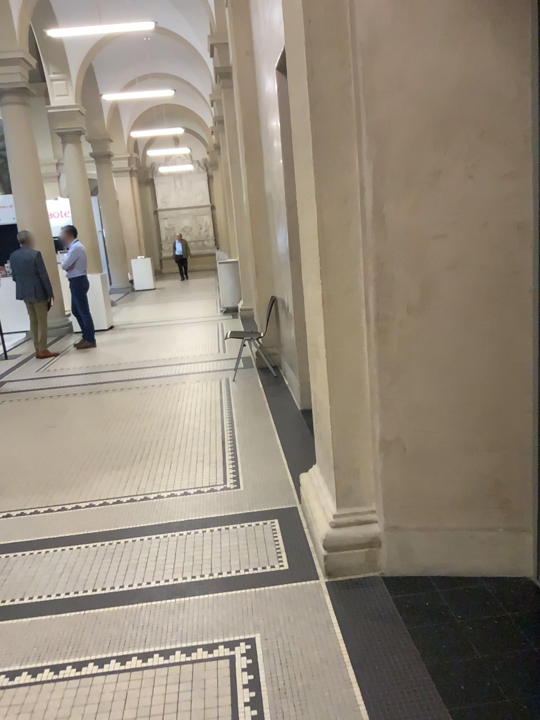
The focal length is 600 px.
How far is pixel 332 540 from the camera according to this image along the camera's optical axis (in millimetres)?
2637

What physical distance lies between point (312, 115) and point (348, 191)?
12.7 inches

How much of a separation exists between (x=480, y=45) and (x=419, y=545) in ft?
6.46

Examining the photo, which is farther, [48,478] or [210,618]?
[48,478]

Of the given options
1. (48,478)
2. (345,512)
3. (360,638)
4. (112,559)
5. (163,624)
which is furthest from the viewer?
(48,478)

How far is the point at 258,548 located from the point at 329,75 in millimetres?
2116

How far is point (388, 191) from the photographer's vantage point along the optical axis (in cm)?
228

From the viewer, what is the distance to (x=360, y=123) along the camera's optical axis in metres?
2.27

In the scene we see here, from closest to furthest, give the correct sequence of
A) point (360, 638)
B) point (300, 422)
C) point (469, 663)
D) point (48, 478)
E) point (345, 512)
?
point (469, 663) → point (360, 638) → point (345, 512) → point (48, 478) → point (300, 422)

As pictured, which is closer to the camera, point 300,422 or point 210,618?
point 210,618

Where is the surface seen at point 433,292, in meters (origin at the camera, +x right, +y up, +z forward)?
(0.63, 0.25, 2.34)

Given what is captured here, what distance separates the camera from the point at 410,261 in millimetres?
2322

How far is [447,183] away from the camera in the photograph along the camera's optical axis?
2240mm

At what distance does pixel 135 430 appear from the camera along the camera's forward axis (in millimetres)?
4836

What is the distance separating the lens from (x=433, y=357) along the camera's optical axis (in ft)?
7.84

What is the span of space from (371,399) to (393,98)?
3.84ft

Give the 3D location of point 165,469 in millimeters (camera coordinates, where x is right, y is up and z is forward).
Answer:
(-703, -747, 4012)

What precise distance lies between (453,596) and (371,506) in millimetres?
485

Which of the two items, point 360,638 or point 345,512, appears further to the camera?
point 345,512

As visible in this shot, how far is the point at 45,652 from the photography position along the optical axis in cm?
229

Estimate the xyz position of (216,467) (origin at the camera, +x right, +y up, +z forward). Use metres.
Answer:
(-0.36, -0.73, 3.99)

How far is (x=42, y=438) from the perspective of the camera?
481cm

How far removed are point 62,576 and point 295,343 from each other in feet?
8.22
